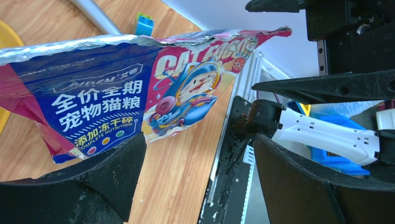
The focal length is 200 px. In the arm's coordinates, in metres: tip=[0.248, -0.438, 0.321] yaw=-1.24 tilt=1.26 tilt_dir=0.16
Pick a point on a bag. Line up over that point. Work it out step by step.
Bag: pixel (116, 89)
Going straight down, the gripper lands at: (128, 164)
Offset right in the image ≈ -0.057 m
Offset up in the image ≈ 0.056 m
Image right, in the arm's axes = (cos(yaw), sin(yaw)) = (cos(-1.24), sin(-1.24)) = (0.325, -0.946)
Image up, in the arm's axes = (-sin(yaw), cos(yaw)) = (0.946, 0.325)
Move = offset right · image right + offset up · image up = -0.057 · (0.325, -0.946) + 0.056 · (0.946, 0.325) = (0.034, 0.072) m
New position = tip + move = (0.248, -0.438) + (0.034, 0.072) = (0.282, -0.366) m
Distance to move = √(0.034² + 0.072²) = 0.080 m
Lined up before the move (within 0.02 m)? 0.080 ≥ 0.02, so no
